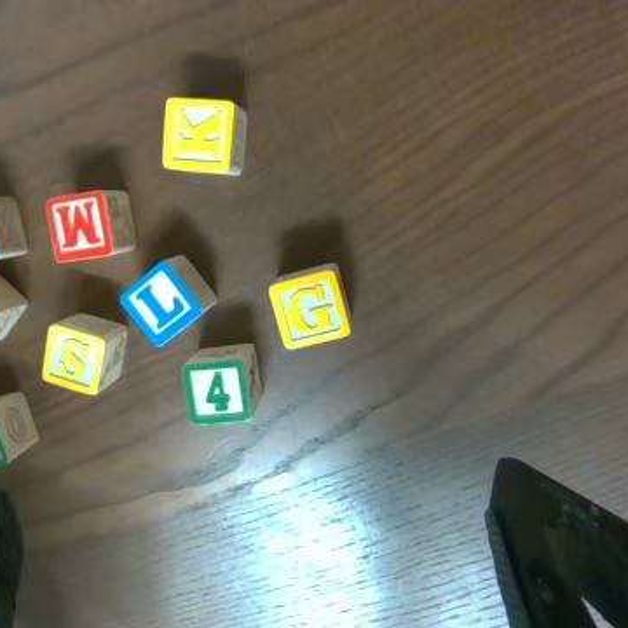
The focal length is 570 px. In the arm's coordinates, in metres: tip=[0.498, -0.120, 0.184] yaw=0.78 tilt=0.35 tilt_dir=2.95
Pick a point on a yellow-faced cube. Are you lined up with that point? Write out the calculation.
Yellow-faced cube: at (306, 293)
Where the gripper would land: (311, 340)
Error right in the picture ~ -0.003 m
Error up in the picture ~ 0.020 m
Picture right, in the arm's axes = (cos(yaw), sin(yaw)) = (cos(0.78), sin(0.78)) = (0.711, 0.703)
Picture up, in the arm's axes = (-sin(yaw), cos(yaw)) = (-0.703, 0.711)
Move = error right * picture right + error up * picture up = -0.003 * (0.711, 0.703) + 0.020 * (-0.703, 0.711) = (-0.016, 0.012) m
Goal = tip + move = (0.498, -0.120) + (-0.016, 0.012) = (0.482, -0.108) m
Distance to move = sqrt((-0.016)**2 + 0.012**2) = 0.02000 m
Lined up (within 0.02 m)? 0.02000 >= 0.02, so no
